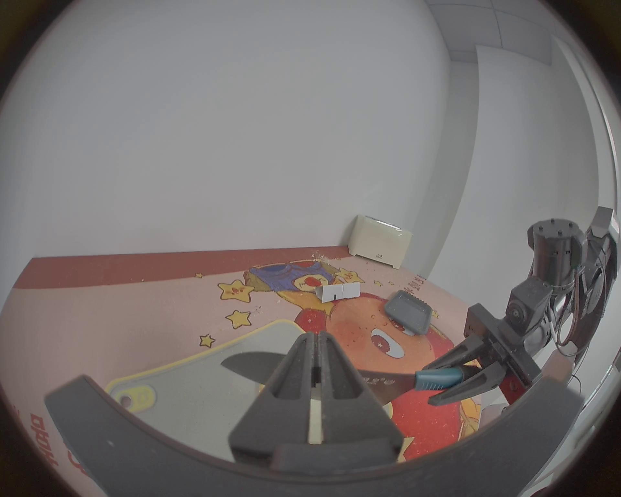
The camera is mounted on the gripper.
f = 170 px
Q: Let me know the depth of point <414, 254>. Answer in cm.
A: Maybe 116.7 centimetres.
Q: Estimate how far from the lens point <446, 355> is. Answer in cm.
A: It's about 11.7 centimetres away.
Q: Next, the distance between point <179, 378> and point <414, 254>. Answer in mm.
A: Estimated: 1399 millimetres.
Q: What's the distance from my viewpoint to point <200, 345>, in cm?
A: About 15.8 centimetres.
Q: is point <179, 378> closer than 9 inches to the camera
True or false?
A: True
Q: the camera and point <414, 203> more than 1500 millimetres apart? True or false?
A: False
